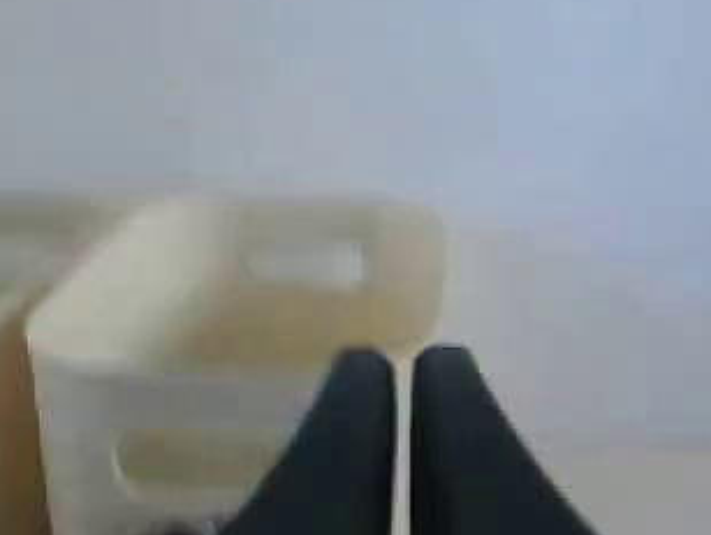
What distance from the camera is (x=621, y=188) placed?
667 millimetres

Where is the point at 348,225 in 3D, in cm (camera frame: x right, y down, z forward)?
(-0.4, -2.5, 68.0)

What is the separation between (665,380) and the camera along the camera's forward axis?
70.6 centimetres

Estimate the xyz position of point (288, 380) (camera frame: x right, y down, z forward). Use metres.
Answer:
(-0.026, 0.043, 0.454)

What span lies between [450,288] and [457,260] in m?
0.02

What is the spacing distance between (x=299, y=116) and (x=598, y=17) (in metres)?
0.18

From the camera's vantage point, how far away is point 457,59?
0.65 m

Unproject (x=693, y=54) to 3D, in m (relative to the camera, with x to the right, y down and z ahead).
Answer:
(0.193, -0.121, 0.633)

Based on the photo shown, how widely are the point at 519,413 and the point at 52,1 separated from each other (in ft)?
1.24

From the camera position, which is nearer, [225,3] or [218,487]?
[218,487]

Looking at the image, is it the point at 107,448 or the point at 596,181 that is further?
the point at 596,181

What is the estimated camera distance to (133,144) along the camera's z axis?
27.37 inches

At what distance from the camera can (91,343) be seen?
0.58 meters

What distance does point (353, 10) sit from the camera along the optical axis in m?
0.65

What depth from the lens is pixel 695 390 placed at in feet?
2.31

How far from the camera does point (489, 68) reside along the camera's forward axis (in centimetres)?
65.1

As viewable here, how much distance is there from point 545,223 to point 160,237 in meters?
0.23

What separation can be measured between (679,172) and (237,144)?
0.864ft

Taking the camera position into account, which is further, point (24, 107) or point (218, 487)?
point (24, 107)

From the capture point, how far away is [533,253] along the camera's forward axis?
688 mm

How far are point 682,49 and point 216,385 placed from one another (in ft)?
1.12
